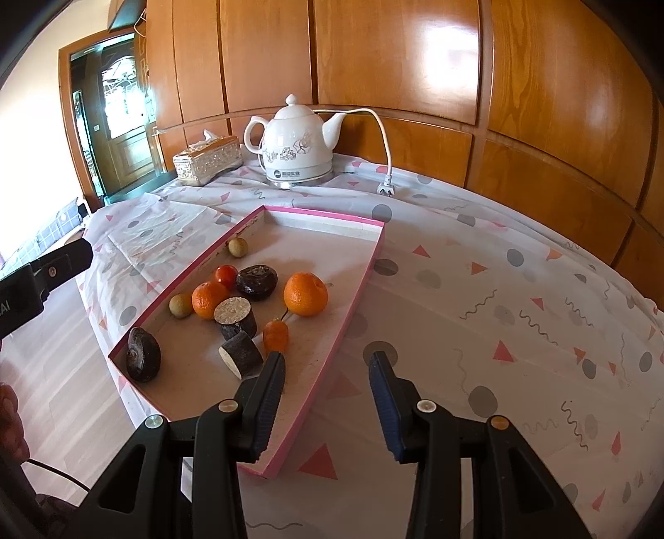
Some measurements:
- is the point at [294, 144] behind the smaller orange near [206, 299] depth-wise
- yes
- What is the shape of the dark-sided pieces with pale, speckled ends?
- Short cylinders
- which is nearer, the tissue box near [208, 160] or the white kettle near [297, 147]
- The white kettle.
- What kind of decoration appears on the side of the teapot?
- A floral design
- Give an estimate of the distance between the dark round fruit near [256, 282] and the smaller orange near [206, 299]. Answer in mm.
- It comes to 53 mm.
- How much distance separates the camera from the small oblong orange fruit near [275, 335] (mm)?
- Maybe 205 mm.
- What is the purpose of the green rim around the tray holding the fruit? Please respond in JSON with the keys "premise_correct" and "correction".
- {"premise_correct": false, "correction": "The rim of the tray is pink, not green."}
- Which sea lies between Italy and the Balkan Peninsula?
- The Adriatic Sea lies between Italy and the Balkan Peninsula.
